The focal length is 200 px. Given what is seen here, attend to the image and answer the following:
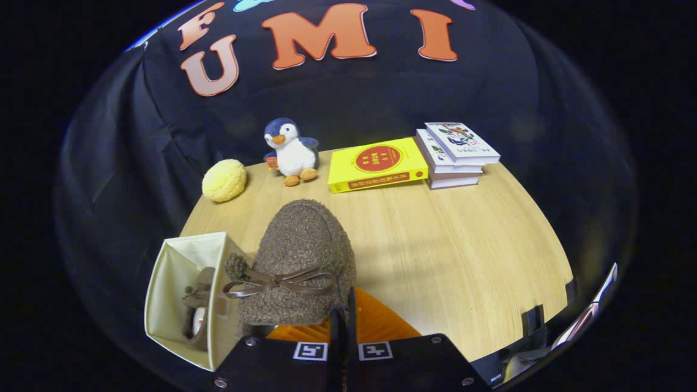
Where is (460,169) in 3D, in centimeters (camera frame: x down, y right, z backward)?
(-8.9, 30.6, -48.6)

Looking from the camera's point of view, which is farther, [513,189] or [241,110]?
[241,110]

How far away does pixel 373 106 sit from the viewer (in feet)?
2.256

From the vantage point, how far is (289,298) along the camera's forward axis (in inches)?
3.90

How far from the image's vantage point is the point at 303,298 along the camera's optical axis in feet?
0.330

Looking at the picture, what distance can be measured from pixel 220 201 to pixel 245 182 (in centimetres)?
12.4

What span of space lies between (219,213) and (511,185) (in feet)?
3.116

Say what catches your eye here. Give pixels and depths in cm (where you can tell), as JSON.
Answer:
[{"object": "cream box", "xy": [174, 286]}, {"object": "yellow book", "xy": [376, 164], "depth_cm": 54.0}, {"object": "fuzzy dark-brown shoe", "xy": [303, 255], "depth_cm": 12.9}, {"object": "brown shoe", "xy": [197, 304], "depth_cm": 25.7}, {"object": "table", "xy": [447, 249], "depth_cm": 37.3}]

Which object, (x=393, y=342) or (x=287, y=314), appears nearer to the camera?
(x=393, y=342)

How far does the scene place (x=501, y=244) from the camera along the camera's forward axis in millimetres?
351

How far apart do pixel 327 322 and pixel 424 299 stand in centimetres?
28.8

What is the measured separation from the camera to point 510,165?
79.5 centimetres

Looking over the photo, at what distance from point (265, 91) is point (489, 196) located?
873 millimetres

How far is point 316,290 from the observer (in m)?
0.106

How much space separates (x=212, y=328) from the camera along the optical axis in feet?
0.501

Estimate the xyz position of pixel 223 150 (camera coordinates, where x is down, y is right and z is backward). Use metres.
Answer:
(-0.296, -0.667, -0.903)

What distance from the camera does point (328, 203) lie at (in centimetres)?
52.4

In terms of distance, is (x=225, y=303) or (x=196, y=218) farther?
(x=196, y=218)
